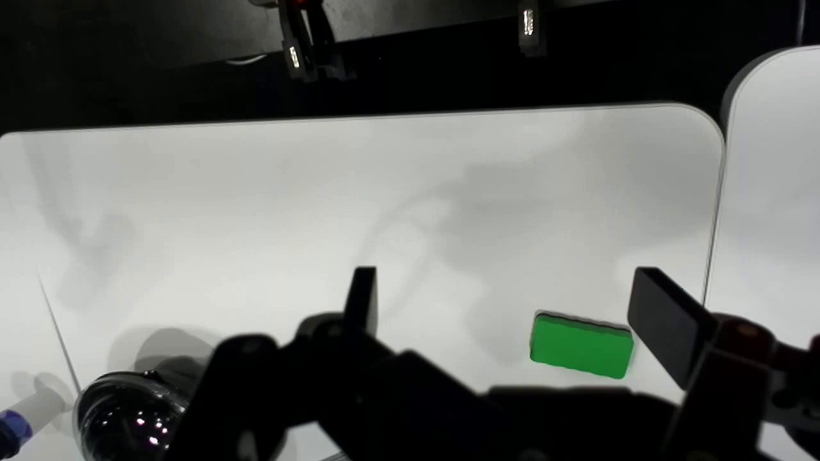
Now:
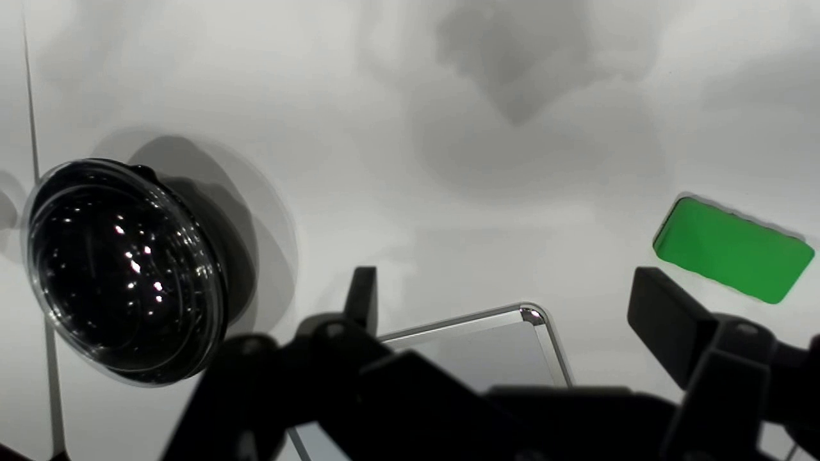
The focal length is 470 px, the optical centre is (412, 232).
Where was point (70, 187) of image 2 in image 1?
[103, 397]
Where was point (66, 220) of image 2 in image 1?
[104, 422]
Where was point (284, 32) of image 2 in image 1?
[227, 248]
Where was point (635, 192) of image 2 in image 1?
[505, 315]
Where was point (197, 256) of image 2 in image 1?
hidden
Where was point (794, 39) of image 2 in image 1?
[571, 203]
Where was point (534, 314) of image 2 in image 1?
hidden
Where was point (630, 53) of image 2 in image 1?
[468, 227]
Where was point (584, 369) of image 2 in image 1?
hidden
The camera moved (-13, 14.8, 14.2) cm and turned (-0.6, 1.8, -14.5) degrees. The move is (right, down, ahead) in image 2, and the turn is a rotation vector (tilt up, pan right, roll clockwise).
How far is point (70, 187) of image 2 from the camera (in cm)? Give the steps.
Match in image 1: (103, 397)
Lens distortion: small
Without the rotation = (103, 397) rotated by (0.6, -1.8, 14.5) degrees = (51, 309)
Disparity in y = 309 - 187 = 122 px
Pixels from centre = 309 - 232 = 77 px
Depth = (focal length * move down - pixels from centre * move ahead) / disparity = (470 * 14.8 - 77 * 14.2) / 122 = (6956 - 1093.4) / 122 = 5862.6 / 122 = 48.1 cm
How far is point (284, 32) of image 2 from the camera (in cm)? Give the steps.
Match in image 1: (227, 248)
Lens distortion: small
Without the rotation = (227, 248) rotated by (0.6, -1.8, 14.5) degrees = (212, 194)
Disparity in y = 194 - 32 = 162 px
Pixels from centre = 194 - 232 = -38 px
Depth = (focal length * move down - pixels from centre * move ahead) / disparity = (470 * 14.8 - (-38) * 14.2) / 162 = (6956 - (-539.6)) / 162 = 7495.6 / 162 = 46.3 cm
